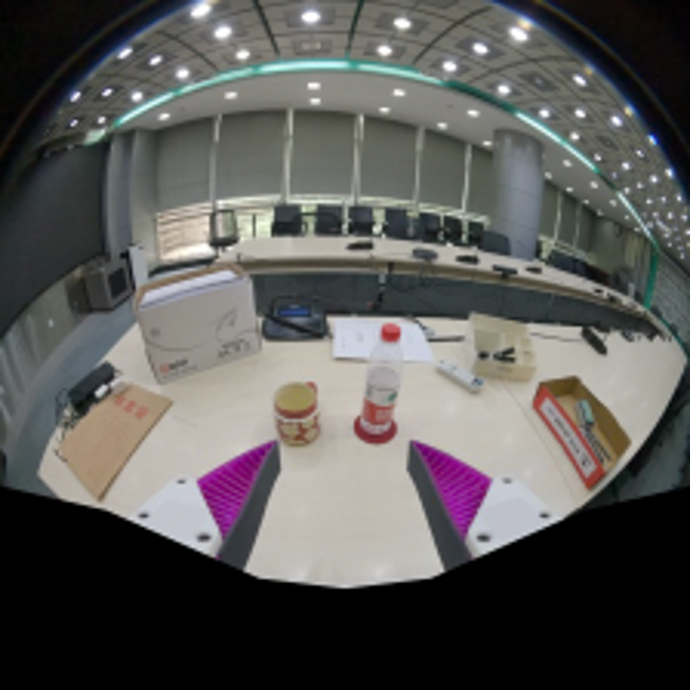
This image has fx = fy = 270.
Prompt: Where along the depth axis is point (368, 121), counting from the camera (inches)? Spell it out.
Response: One hundred fifty-five inches

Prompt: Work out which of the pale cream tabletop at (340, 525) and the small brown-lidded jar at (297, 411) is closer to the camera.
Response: The pale cream tabletop

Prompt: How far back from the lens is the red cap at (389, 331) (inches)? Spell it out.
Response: Sixteen inches

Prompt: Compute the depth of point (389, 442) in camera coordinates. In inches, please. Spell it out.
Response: Twenty inches

